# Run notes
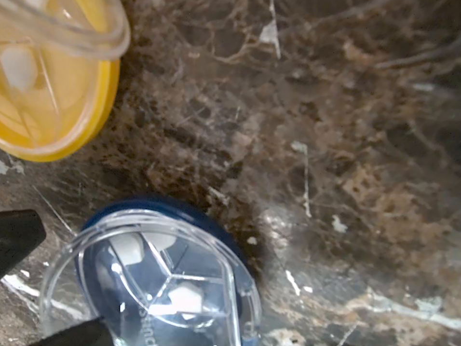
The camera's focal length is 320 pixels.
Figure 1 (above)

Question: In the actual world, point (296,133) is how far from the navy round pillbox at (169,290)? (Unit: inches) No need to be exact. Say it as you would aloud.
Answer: three inches

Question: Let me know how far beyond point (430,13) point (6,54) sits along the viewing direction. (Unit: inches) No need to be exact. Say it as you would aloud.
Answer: one inch

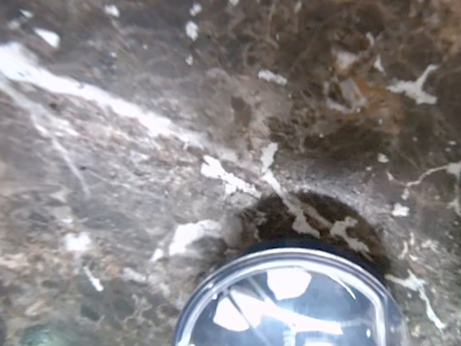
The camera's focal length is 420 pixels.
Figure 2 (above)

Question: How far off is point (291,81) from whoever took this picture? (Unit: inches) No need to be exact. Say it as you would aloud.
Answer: five inches

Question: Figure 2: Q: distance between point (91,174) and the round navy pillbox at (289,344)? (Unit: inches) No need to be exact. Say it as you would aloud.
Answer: three inches

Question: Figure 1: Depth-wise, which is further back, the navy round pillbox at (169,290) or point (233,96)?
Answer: the navy round pillbox at (169,290)

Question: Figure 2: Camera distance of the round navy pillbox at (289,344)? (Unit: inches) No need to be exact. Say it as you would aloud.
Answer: five inches

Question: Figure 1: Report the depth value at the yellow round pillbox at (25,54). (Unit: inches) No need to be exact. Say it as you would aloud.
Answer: four inches

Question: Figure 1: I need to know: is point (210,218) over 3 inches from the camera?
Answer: yes

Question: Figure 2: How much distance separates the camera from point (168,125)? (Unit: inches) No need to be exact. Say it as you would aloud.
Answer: five inches

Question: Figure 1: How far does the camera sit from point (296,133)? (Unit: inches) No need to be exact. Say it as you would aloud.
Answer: four inches

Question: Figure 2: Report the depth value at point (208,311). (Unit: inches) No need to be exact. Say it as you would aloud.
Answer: five inches

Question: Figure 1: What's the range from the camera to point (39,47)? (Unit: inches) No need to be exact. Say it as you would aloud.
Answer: four inches

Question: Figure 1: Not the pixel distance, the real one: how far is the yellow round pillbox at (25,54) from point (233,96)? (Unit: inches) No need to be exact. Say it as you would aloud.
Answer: three inches

